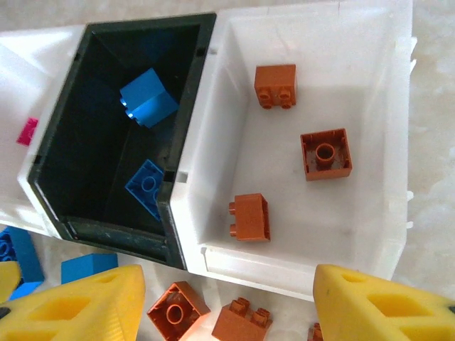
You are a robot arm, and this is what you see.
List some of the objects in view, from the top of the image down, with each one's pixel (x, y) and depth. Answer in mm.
1. white plastic bin: [352, 59]; 200 mm
2. white plastic bin: [35, 64]; 301 mm
3. orange toy brick: [274, 85]; 217 mm
4. blue toy brick: [146, 100]; 250 mm
5. pink toy brick: [25, 136]; 300 mm
6. black plastic bin: [89, 150]; 241 mm
7. orange toy brick: [325, 154]; 207 mm
8. blue toy brick: [144, 185]; 238 mm
9. orange toy brick: [250, 211]; 194 mm
10. blue toy brick: [84, 266]; 222 mm
11. orange toy brick: [180, 310]; 205 mm
12. orange toy brick: [236, 321]; 178 mm

